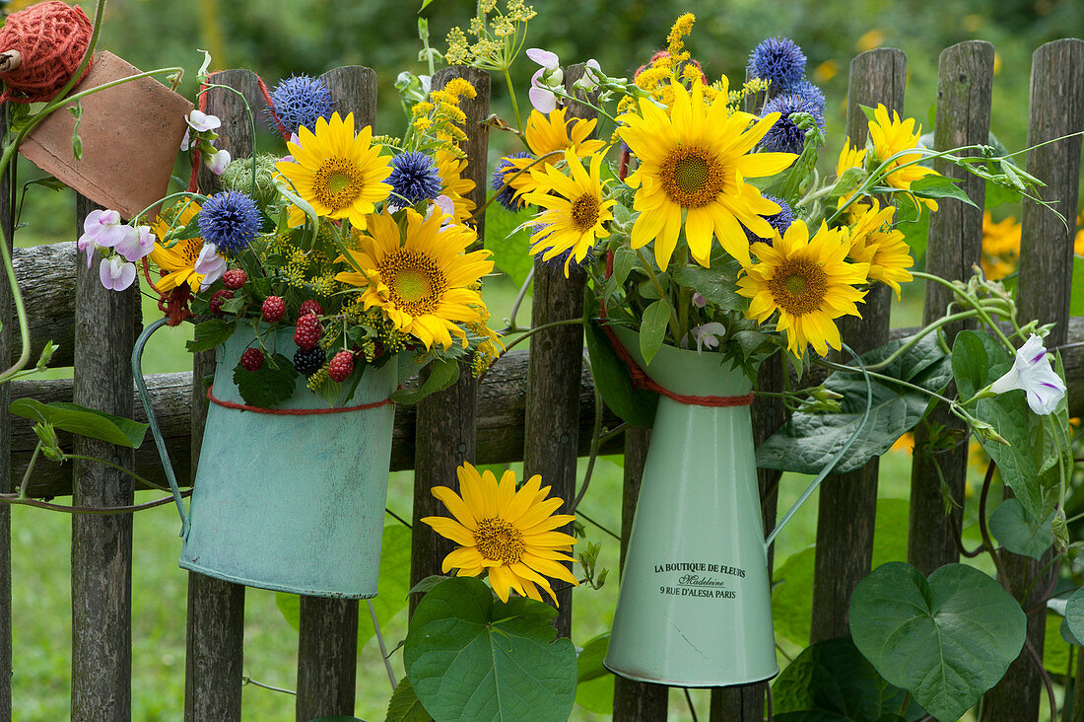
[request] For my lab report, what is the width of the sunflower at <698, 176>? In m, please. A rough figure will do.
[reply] approx. 0.13 m
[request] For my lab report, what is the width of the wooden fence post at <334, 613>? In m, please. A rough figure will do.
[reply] approx. 0.05 m
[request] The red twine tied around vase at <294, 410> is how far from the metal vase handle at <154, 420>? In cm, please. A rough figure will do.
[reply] approx. 12 cm
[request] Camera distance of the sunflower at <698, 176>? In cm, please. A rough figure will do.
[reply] approx. 112 cm
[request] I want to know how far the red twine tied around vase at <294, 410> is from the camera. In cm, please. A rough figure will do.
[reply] approx. 118 cm
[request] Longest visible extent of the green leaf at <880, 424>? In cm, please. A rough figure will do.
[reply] approx. 19 cm
